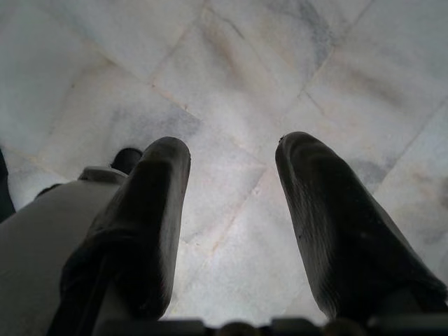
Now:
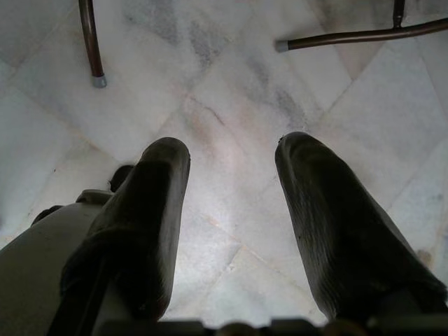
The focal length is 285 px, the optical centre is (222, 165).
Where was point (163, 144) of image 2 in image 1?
on the gripper
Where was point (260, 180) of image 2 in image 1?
[283, 98]
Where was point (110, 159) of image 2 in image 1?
[127, 74]
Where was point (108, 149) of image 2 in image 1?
[125, 64]
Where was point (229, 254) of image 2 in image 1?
[254, 177]
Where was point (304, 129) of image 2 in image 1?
[328, 43]
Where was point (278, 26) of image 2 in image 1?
out of view
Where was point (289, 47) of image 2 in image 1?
out of view
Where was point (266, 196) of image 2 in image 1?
[290, 115]
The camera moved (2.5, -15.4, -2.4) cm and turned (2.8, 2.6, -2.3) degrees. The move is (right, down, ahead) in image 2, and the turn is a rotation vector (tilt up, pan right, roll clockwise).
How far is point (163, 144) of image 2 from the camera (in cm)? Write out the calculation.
Same point in image 1: it moves with the camera, so can't triangulate
Depth by eye: about 8.7 cm
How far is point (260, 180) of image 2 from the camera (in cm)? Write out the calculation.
Same point in image 1: (283, 98)
Lens distortion: small
With the camera's turn undone = (283, 98) rotated by (-2.8, -2.6, 2.3) degrees = (271, 115)
Shift in y = 115 - 180 = -65 px
Pixels from centre = 115 - 165 = -50 px
Depth = (focal length * move down - pixels from centre * move ahead) / shift = (285 * (-15.4) - (-50) * (-2.4)) / (-65) = (-4389 - 120) / (-65) = -4509 / (-65) = 69.4 cm
